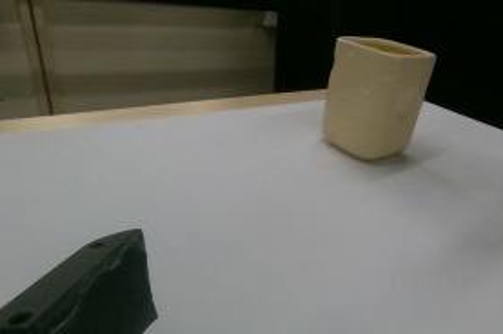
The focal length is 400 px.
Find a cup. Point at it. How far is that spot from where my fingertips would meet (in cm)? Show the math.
Where the fingertips would meet: at (328, 244), depth ~ 11.4 cm
Cup: at (384, 68), depth ~ 36.0 cm
Forward = object depth - fingertip depth = 36.0 - 11.4 = 24.6 cm
Right of the fingertips ~ 7.2 cm
Down from the fingertips ~ -14.5 cm
Straight-line distance = sqrt(forward**2 + right**2 + down**2) = sqrt(24.6**2 + 7.2**2 + (-14.5)**2) = 29.4 cm
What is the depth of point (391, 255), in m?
0.281
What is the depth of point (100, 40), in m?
1.331
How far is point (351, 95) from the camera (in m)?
0.390
